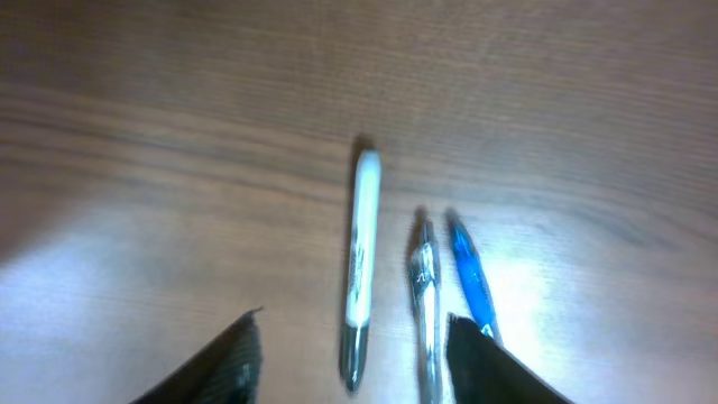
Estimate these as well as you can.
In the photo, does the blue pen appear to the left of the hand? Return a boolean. False
